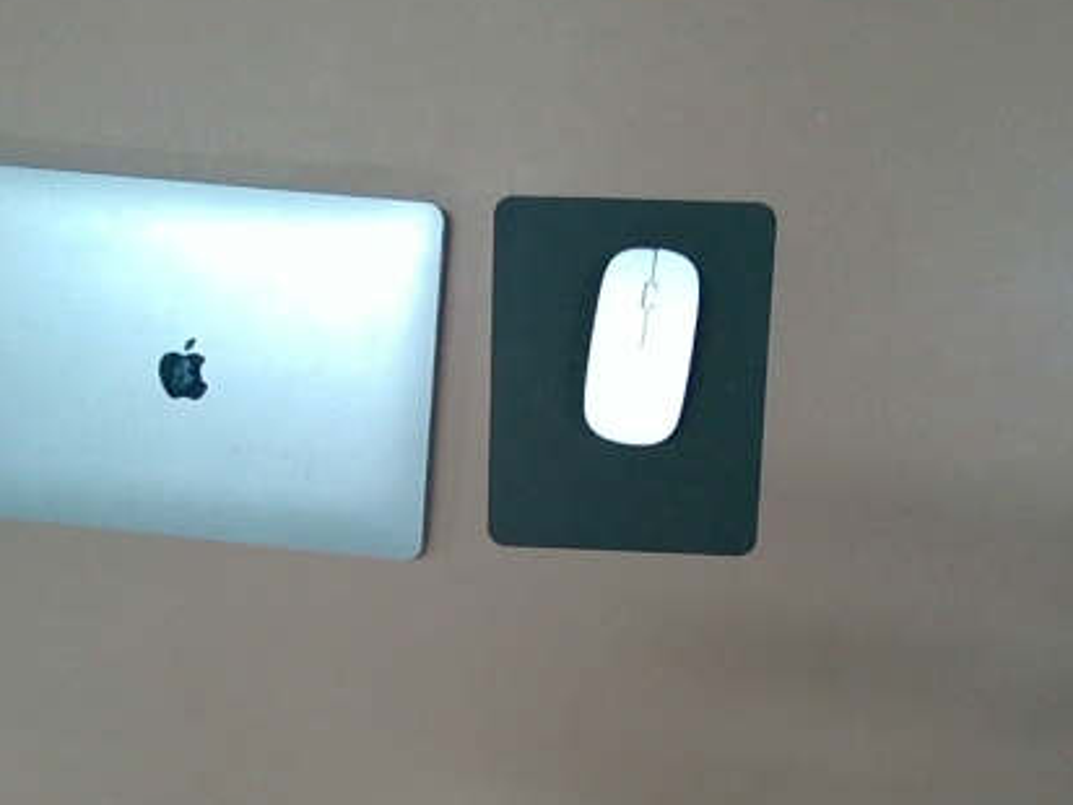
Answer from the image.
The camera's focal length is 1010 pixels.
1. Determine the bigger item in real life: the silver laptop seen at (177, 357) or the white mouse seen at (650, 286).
the silver laptop
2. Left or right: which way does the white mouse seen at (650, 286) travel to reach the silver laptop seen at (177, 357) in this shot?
left
